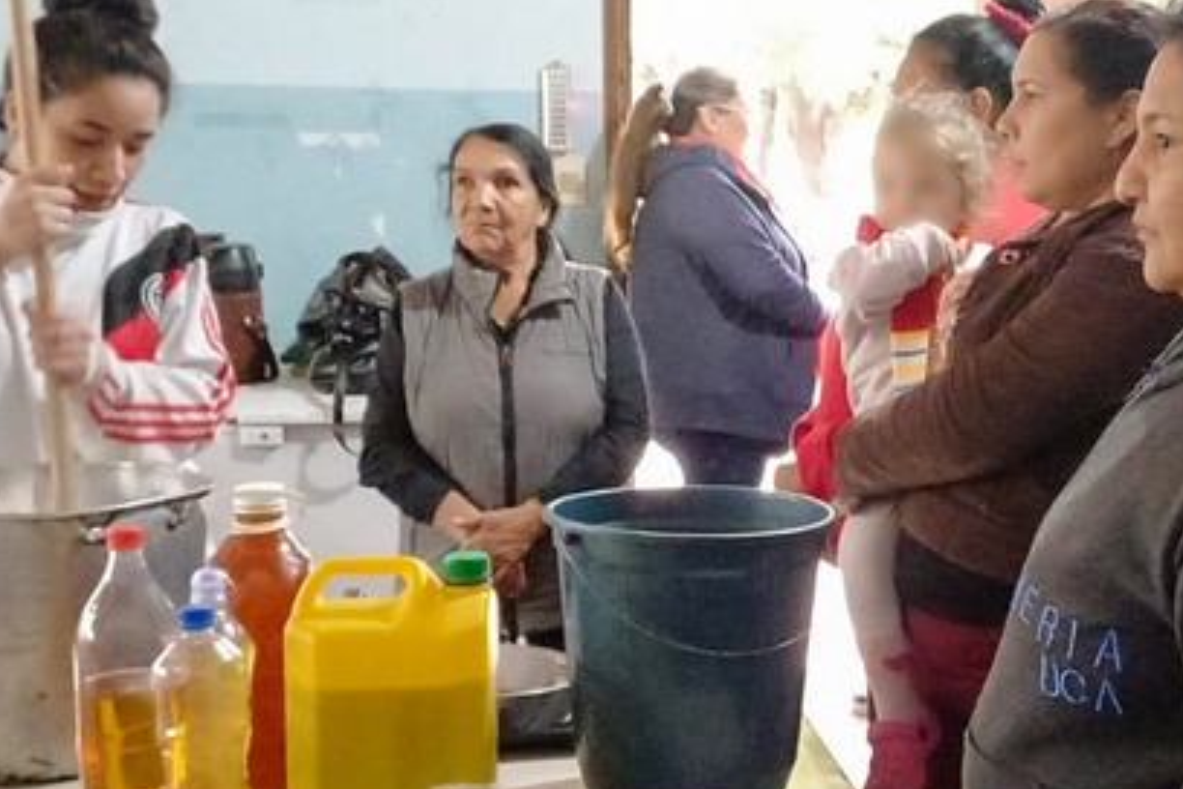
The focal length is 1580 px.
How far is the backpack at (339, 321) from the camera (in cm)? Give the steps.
Edge pixels: (379, 245), (318, 390)
Real size: about 32.1 cm
Size in pixels = sqrt((379 - 318)^2 + (390 - 245)^2) = 157 px
Distance = focal length * real size / size in pixels = 1580 * 32.1 / 157 = 323.0 cm
